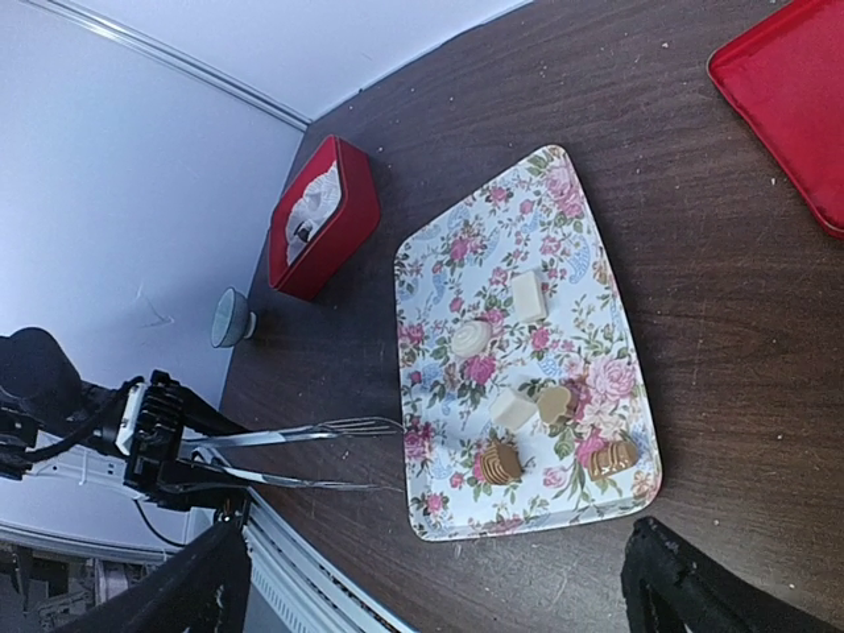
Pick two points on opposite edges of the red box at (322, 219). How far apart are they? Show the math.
Physical size ≈ 22.0 cm
Endpoints: (273, 285), (367, 161)
Size in pixels = √((367 - 273)² + (285 - 161)²) = 156 px
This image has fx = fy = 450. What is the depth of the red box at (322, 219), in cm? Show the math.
Depth = focal length · physical size / size in pixels = 450 · 22.0 / 156 = 63.5 cm
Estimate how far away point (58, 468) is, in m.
0.437
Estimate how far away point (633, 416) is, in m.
0.257
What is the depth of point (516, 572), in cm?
28.1
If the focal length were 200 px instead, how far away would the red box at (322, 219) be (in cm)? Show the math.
Depth = focal length · physical size / size in pixels = 200 · 22.0 / 156 = 28.2 cm
